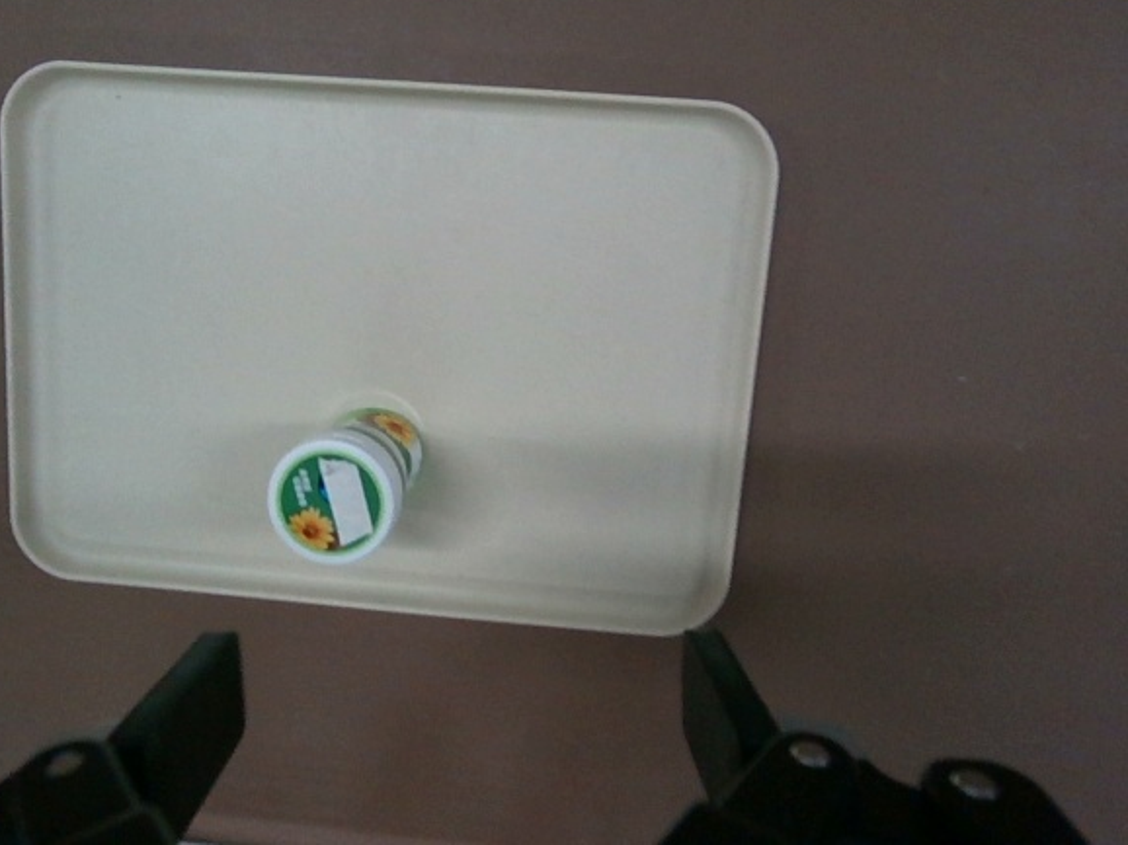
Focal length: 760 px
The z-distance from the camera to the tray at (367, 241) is 15 in.
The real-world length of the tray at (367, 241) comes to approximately 15 in.
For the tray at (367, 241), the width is 11 in.
